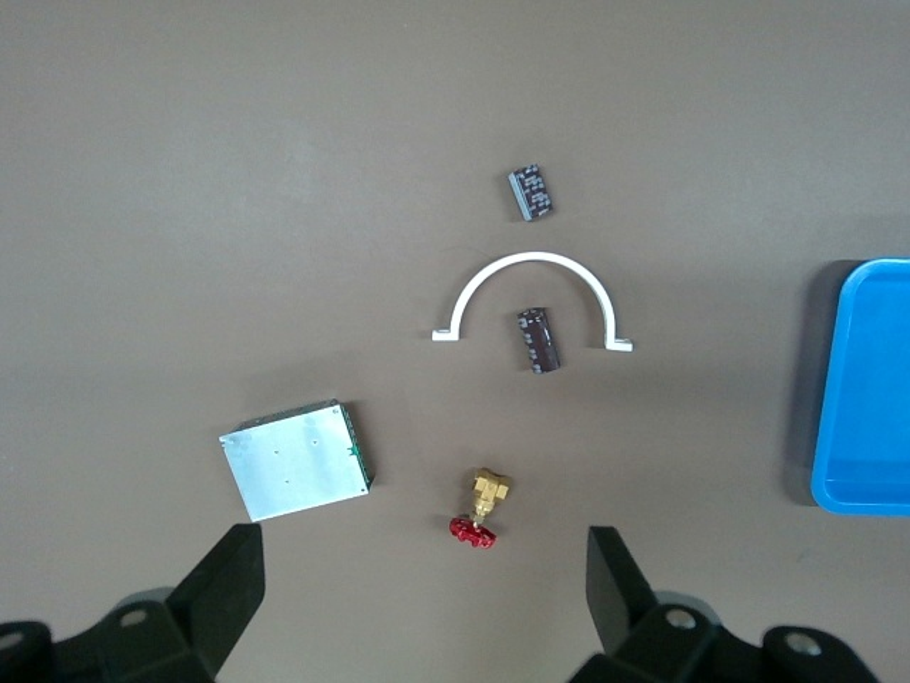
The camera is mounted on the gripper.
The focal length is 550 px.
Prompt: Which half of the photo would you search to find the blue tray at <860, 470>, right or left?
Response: right

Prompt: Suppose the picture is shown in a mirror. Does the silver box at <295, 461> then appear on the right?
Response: yes

